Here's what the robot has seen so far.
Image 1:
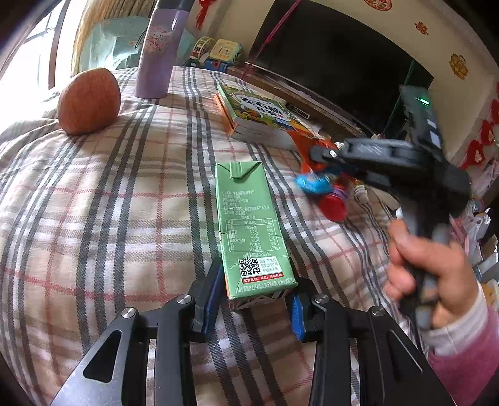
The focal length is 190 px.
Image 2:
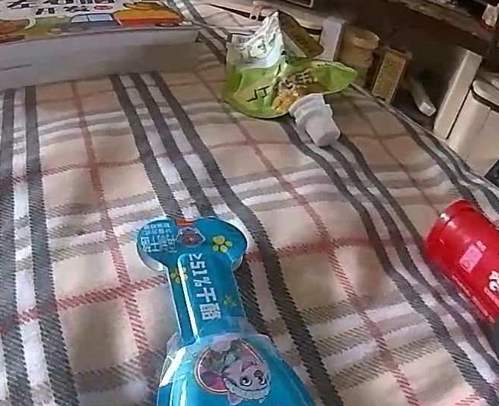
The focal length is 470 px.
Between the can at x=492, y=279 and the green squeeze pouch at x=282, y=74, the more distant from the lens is the green squeeze pouch.
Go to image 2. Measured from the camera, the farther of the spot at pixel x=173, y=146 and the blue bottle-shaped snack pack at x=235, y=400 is the spot at pixel x=173, y=146.
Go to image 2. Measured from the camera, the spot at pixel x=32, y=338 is 12.1 centimeters away.
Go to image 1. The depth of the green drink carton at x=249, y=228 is 9.8 centimeters.
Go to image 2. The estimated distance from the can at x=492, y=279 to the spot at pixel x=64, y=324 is 14.8 centimeters.
